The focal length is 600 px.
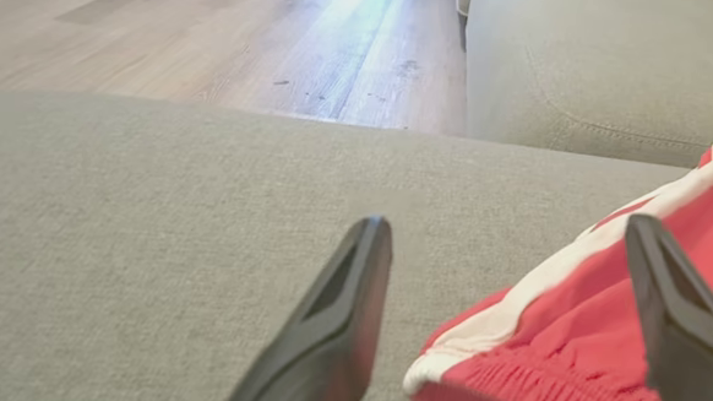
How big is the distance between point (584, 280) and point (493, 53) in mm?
743

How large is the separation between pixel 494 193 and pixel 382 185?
0.206 ft

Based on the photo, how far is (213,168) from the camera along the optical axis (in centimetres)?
34.5

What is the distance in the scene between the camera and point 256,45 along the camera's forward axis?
1.59 metres

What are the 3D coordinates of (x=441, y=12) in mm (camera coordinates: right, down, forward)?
(297, -665, 2102)

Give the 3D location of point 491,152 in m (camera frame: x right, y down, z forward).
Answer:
(0.091, -0.033, 0.399)

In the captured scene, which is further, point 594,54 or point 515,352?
point 594,54

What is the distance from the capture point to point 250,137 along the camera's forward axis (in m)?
0.39

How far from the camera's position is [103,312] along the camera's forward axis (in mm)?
245

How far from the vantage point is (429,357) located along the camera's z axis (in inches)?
7.55

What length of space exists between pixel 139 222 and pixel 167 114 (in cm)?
14.1

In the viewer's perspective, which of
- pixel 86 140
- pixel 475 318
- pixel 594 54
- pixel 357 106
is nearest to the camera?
pixel 475 318

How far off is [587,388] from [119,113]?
35.1 cm

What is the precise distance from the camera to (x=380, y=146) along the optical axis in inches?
15.25

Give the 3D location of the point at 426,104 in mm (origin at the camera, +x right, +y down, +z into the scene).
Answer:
(162, -222, 1390)

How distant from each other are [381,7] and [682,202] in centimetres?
190.2

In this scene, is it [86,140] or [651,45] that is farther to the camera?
[651,45]

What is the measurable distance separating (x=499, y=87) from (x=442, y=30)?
123.6 centimetres

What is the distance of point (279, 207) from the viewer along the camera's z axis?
0.31 m

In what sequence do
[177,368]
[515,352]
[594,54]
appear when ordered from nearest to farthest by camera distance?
[515,352] < [177,368] < [594,54]

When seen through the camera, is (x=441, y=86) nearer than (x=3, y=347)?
No

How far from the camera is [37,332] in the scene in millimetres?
236

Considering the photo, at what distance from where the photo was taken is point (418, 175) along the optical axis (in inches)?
13.77
